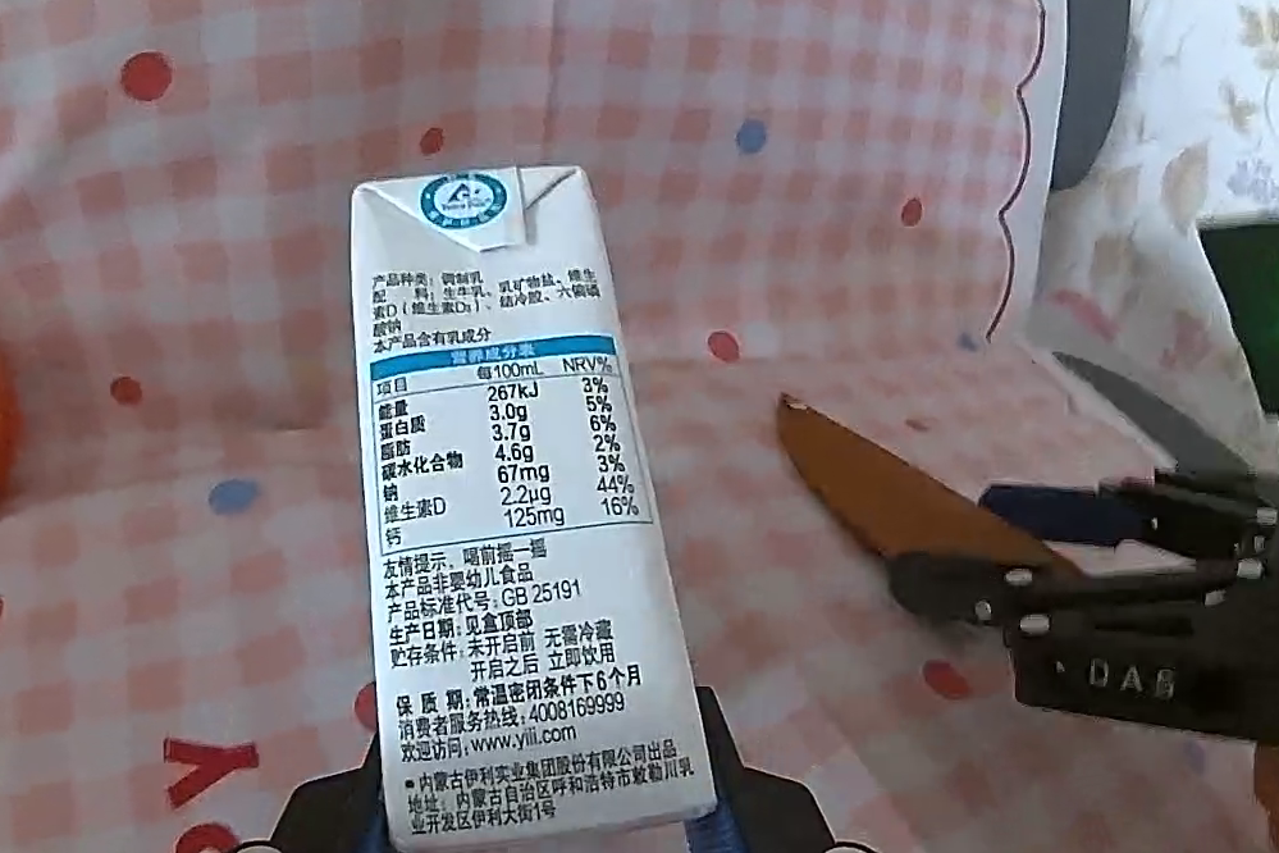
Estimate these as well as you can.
- What width must the gripper clear to close on the milk carton? Report lengths in cm. Number only. If something is missing from the image, reply "n/a".
= 3.6
- What's the depth of the checked cloth located at (131, 186) in this frame? Report lengths in cm. Number only. If something is missing from the image, reply "n/a".
= 19.9
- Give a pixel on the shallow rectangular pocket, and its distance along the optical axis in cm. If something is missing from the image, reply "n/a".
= n/a
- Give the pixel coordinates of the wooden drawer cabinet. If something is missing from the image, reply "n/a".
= n/a
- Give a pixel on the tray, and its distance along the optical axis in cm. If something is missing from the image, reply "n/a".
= n/a
